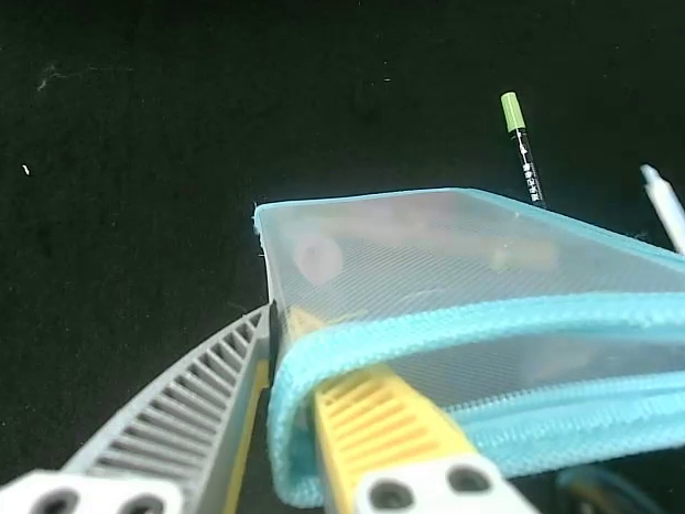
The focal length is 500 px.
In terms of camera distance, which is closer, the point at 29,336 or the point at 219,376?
the point at 219,376

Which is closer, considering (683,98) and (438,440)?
(438,440)

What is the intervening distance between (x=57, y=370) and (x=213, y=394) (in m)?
0.224

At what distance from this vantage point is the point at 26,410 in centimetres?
27.1

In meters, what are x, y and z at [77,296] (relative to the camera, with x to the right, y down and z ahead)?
(-0.153, 0.023, 0.287)

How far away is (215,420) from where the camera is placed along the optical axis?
0.094 meters

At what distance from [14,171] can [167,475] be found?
295 mm

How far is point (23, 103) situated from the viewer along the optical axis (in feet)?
1.023

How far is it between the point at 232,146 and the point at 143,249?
8.3cm

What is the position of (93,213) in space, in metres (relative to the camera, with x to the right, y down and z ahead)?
(-0.151, -0.026, 0.299)

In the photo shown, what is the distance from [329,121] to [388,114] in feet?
0.124

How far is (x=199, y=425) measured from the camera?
0.093 m

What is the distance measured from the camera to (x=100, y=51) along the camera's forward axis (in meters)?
0.321

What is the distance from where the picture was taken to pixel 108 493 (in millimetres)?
70

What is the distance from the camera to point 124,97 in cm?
31.5

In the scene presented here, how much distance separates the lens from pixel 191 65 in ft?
1.053
